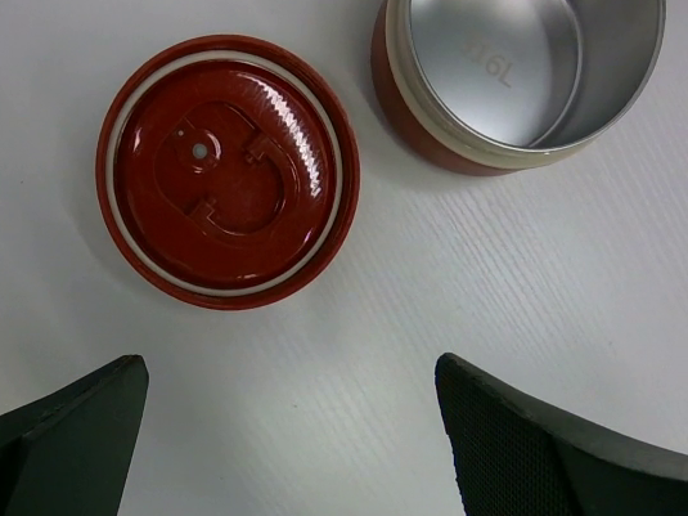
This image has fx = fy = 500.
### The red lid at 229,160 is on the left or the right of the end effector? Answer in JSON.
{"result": "left"}

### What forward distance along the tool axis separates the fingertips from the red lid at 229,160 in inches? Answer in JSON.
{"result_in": 4.5}

